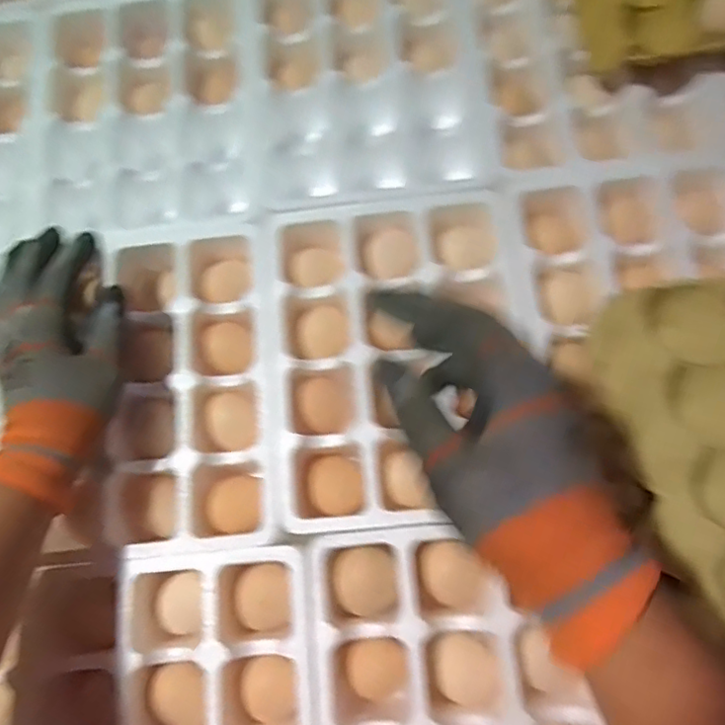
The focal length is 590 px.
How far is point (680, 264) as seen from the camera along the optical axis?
43.9 centimetres

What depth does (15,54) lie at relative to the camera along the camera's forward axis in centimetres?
53.6

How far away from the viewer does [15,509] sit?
0.342 metres

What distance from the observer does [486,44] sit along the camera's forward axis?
50.4 cm

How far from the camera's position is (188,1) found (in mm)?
526

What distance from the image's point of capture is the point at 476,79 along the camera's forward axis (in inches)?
19.43

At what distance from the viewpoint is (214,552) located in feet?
1.308

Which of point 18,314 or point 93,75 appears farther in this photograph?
point 93,75

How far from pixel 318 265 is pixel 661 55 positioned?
0.297 m

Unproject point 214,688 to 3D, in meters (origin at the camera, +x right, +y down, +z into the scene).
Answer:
(-0.094, 0.209, 0.379)

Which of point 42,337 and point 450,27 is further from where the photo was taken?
point 450,27

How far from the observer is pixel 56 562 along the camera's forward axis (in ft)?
1.317

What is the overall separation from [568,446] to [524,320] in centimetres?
21.1

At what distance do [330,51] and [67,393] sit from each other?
352mm

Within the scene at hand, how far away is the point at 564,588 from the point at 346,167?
1.188 ft

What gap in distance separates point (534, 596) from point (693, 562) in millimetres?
146

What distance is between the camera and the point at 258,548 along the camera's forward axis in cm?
40.1

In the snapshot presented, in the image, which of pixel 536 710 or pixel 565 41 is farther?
pixel 565 41

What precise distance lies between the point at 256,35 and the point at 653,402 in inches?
16.99

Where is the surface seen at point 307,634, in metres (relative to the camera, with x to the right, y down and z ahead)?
(-0.035, 0.174, 0.379)

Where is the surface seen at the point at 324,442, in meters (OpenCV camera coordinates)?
(-0.027, 0.056, 0.420)
